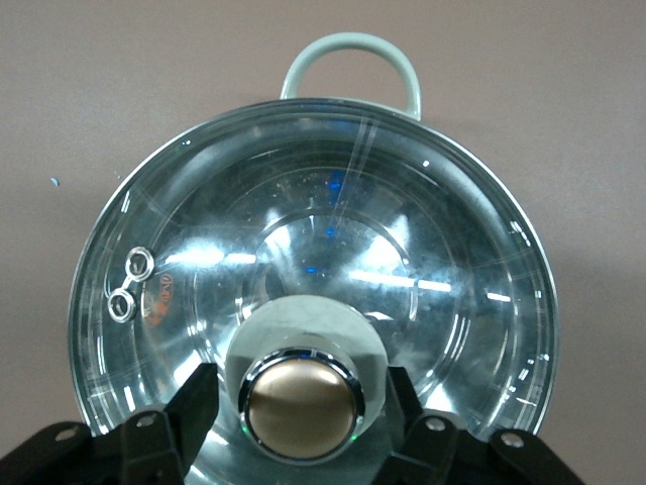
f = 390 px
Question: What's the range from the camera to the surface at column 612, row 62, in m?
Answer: ~0.300 meters.

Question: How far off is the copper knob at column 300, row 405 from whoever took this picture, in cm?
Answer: ~13.2 centimeters.

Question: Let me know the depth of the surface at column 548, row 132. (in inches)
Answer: ~12.1 inches.

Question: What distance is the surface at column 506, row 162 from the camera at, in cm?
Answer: ~31.2 centimeters.

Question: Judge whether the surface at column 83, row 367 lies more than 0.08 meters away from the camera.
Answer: Yep.

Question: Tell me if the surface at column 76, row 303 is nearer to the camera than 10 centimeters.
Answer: Nope.

